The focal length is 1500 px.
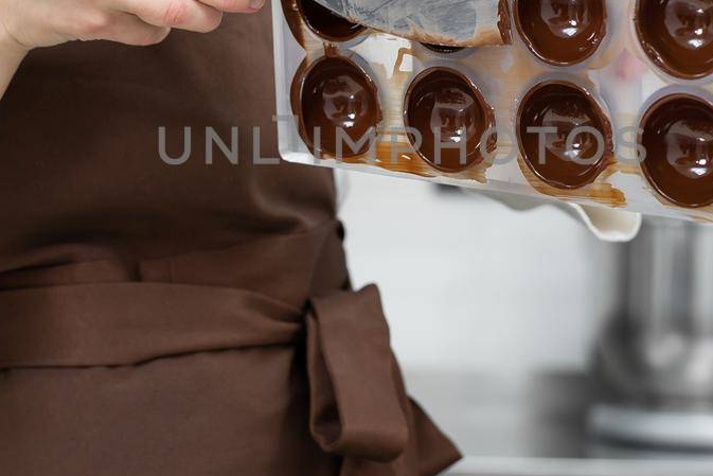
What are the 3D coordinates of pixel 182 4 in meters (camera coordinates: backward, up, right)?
(-0.83, 0.13, -0.10)

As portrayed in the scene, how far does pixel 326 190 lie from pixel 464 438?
89 centimetres

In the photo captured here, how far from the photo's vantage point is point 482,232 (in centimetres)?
220

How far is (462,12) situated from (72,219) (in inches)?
11.9

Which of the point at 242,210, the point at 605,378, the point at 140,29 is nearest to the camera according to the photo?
the point at 140,29

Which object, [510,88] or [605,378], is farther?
[605,378]

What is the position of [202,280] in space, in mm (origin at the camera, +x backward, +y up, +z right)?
(-1023, -28, -103)

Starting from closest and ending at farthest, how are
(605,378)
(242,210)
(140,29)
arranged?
1. (140,29)
2. (242,210)
3. (605,378)

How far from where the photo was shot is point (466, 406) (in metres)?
2.15

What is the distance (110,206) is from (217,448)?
17 cm

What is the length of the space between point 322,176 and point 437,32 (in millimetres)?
225

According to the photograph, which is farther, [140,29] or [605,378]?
[605,378]

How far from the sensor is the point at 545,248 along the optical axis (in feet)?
7.22

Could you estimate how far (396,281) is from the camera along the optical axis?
221 cm

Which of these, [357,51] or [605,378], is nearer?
[357,51]

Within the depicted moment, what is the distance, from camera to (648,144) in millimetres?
872

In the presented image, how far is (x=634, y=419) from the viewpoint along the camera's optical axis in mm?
1876

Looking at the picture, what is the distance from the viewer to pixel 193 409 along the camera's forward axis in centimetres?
99

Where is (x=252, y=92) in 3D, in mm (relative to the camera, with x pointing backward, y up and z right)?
(-1056, 102, -73)

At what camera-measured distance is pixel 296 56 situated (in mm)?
985

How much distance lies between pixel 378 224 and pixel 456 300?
0.52 ft

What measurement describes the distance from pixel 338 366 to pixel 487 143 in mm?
189

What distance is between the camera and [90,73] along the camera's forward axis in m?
1.01
